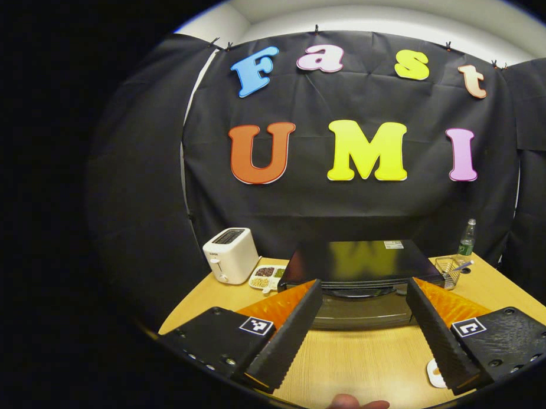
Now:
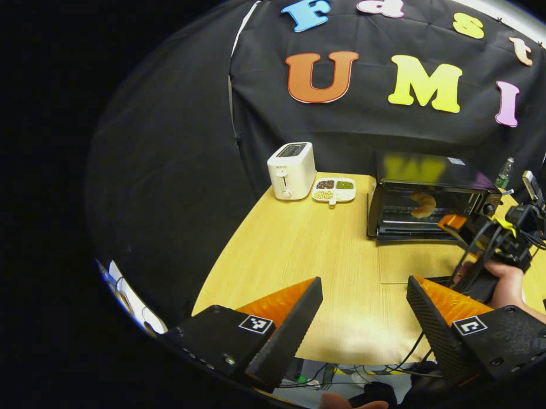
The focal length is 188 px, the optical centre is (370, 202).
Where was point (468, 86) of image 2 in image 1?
[414, 145]
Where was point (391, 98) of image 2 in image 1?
[330, 175]
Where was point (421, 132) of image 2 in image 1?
[366, 209]
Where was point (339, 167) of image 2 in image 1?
[283, 253]
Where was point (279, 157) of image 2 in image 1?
[214, 243]
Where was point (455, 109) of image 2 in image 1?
[402, 176]
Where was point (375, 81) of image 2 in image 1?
[313, 155]
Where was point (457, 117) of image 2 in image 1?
[406, 184]
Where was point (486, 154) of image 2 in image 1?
[444, 220]
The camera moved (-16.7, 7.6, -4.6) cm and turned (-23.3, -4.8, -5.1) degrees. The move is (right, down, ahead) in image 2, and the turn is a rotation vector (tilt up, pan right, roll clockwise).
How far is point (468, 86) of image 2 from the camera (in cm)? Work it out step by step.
In image 1: (414, 145)
Lens distortion: too large to triangulate
Depth by eye ≈ 62.3 cm
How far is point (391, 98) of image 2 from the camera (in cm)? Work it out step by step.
In image 1: (330, 175)
Lens distortion: too large to triangulate
Depth by eye ≈ 67.4 cm
